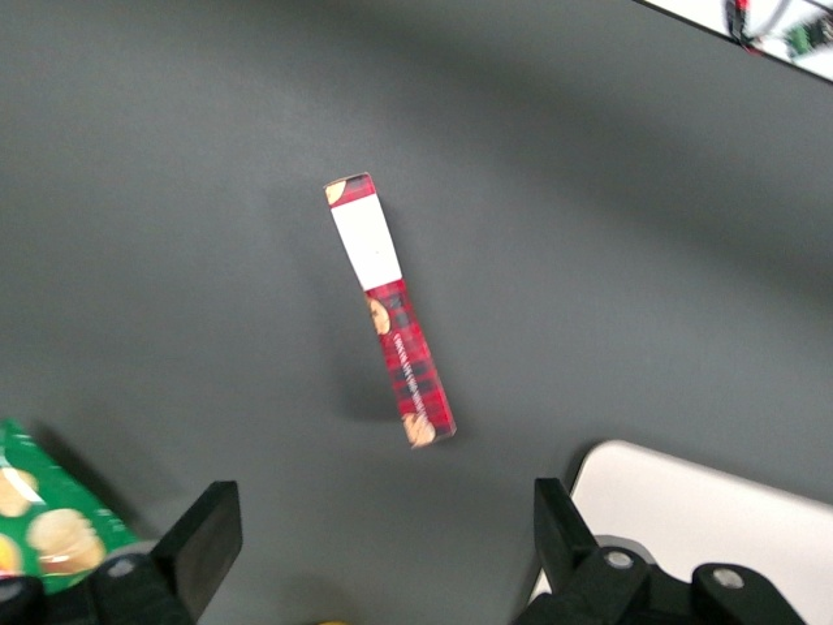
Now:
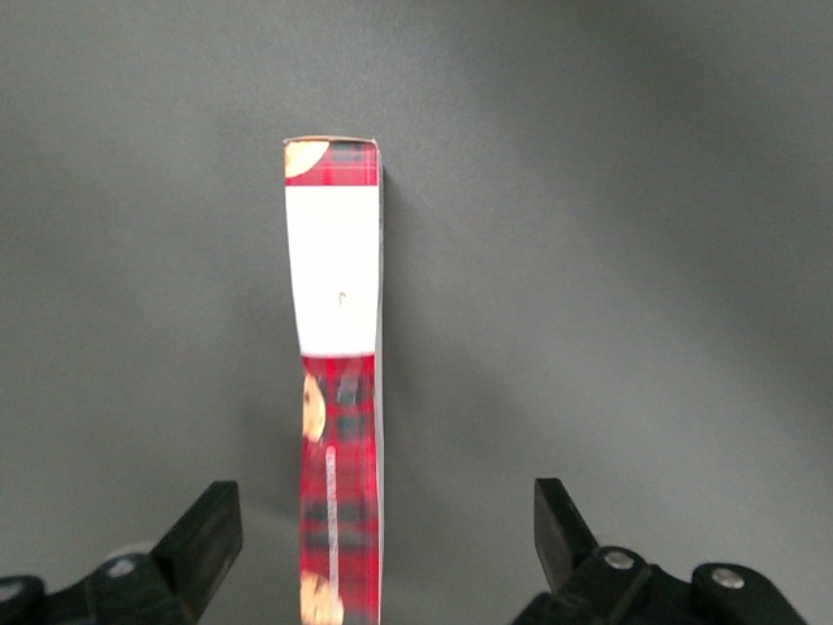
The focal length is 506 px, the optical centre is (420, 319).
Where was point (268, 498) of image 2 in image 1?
[366, 410]
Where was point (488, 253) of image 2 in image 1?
[445, 217]
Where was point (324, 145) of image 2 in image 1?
[343, 183]
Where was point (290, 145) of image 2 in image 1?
[327, 188]
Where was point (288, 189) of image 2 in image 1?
[332, 209]
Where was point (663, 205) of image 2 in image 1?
[533, 156]
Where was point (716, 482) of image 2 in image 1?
[631, 307]
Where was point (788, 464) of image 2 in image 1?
[668, 281]
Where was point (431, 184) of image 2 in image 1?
[399, 189]
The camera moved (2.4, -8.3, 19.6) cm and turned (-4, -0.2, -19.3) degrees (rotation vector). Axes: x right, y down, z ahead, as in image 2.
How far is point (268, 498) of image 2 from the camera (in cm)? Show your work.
Same point in image 1: (366, 410)
Lens distortion: small
Corrected for the turn = (366, 410) rotated by (4, 0.2, 19.3) degrees = (347, 352)
Disparity in y = 352 - 498 = -146 px
Pixels from centre = 352 - 319 = 33 px
Depth = (focal length × move down - pixels from centre × move ahead) / disparity = (506 × (-8.3) - 33 × 19.6) / (-146) = (-4199.8 - 646.8) / (-146) = -4846.6 / (-146) = 33.2 cm
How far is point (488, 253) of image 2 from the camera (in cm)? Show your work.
Same point in image 1: (445, 217)
Lens distortion: small
Corrected for the turn = (445, 217) rotated by (4, 0.2, 19.3) degrees = (486, 195)
Disparity in y = 195 - 253 = -58 px
Pixels from centre = 195 - 319 = -124 px
Depth = (focal length × move down - pixels from centre × move ahead) / disparity = (506 × (-8.3) - (-124) × 19.6) / (-58) = (-4199.8 - (-2430.4)) / (-58) = -1769.4 / (-58) = 30.5 cm
